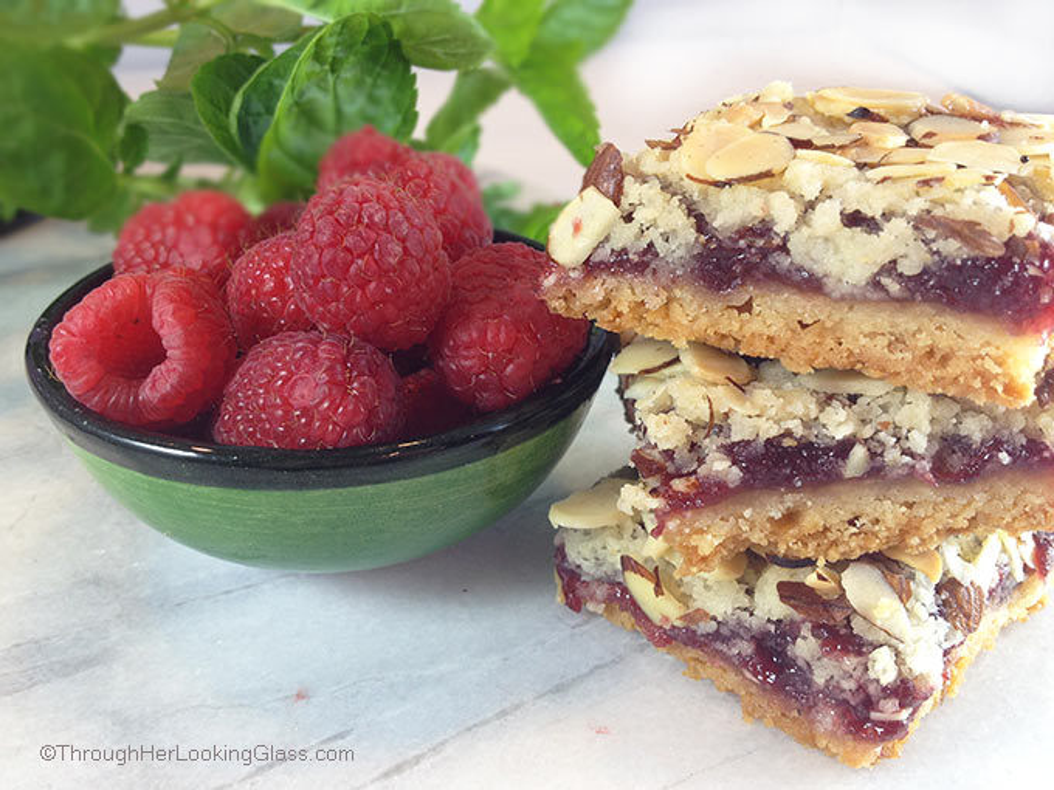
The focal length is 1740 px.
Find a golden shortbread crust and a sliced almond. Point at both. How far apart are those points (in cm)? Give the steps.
Golden shortbread crust: at (817, 332), depth ≈ 21.8 cm
Sliced almond: at (871, 101), depth ≈ 23.5 cm
Difference in the image plane ≈ 3.3 cm
Depth difference = 23.5 - 21.8 = 1.7 cm
Straight-line distance = sqrt(difference in the image plane^2 + depth difference^2) = sqrt(3.3^2 + 1.7^2) = 3.7 cm
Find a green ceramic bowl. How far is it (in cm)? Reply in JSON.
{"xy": [320, 482], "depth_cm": 21.9}
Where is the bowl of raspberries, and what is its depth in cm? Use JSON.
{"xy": [320, 364], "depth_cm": 22.3}
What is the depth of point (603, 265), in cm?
22.3
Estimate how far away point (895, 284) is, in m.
0.213
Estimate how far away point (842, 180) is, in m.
0.217
